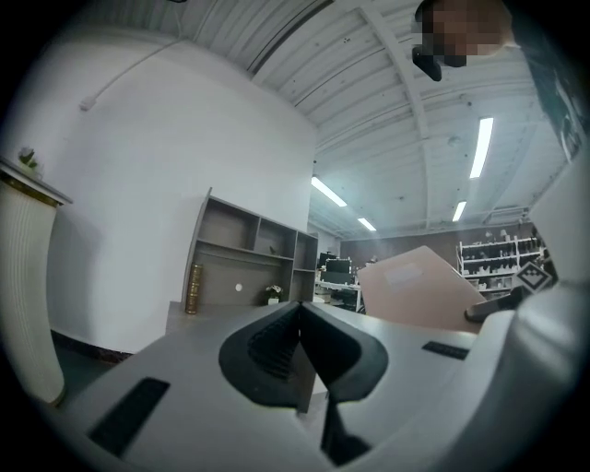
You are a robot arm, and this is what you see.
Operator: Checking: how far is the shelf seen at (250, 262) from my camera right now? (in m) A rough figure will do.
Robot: ~0.9 m
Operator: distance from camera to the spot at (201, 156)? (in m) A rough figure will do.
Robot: ~0.7 m
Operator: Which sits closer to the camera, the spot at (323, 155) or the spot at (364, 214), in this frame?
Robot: the spot at (323, 155)
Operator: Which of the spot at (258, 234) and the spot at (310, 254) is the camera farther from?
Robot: the spot at (310, 254)
